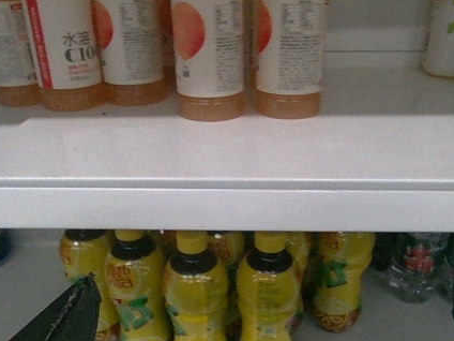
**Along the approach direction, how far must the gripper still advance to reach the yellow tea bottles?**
roughly 23.3 centimeters

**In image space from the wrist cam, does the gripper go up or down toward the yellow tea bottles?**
down

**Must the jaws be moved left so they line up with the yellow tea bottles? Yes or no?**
yes

